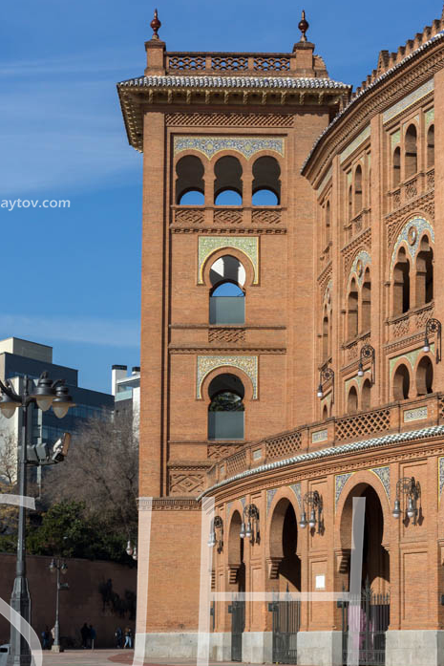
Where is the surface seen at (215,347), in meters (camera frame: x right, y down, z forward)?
(-0.24, 0.52, 46.03)

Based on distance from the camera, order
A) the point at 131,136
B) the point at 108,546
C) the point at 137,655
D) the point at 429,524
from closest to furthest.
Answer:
the point at 429,524 → the point at 137,655 → the point at 131,136 → the point at 108,546

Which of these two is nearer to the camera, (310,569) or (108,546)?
(310,569)

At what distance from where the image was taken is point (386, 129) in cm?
3795

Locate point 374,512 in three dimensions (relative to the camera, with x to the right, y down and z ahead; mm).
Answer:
(4149, 4875, 34208)

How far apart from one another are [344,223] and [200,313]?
7.44 metres

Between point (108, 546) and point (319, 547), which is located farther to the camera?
point (108, 546)

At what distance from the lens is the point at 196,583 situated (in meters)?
43.4

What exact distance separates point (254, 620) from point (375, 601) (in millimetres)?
4716

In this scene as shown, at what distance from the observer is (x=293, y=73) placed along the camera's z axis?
47.0 meters

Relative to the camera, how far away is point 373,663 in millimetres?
29889

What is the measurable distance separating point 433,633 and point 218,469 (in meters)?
14.4

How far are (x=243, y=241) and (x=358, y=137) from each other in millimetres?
7896

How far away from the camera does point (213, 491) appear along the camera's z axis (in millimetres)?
40520

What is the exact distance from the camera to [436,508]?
27.8 metres

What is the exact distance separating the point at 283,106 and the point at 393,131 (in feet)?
32.3

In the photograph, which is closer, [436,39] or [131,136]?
[436,39]

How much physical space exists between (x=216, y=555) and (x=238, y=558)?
1.98m

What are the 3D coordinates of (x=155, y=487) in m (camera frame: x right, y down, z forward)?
(-2.38, 5.52, 44.93)

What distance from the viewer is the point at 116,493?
248 feet

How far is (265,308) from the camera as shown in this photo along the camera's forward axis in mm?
46283

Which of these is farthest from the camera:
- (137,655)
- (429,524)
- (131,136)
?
(131,136)

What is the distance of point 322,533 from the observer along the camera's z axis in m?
31.7
